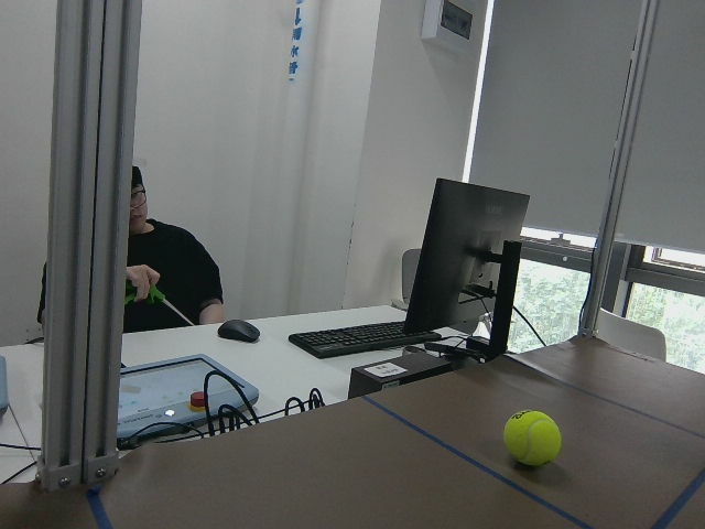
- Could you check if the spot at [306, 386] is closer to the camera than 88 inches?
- Yes
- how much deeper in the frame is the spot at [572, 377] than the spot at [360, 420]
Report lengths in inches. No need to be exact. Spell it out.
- Thirteen inches
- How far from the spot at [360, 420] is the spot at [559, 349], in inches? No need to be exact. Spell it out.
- Twenty-nine inches
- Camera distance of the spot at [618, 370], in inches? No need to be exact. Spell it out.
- Forty-seven inches
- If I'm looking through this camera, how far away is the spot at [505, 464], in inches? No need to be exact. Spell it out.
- Twenty-seven inches
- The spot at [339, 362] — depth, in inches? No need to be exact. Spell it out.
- Fifty inches
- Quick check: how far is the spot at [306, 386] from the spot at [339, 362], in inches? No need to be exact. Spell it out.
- Seven inches
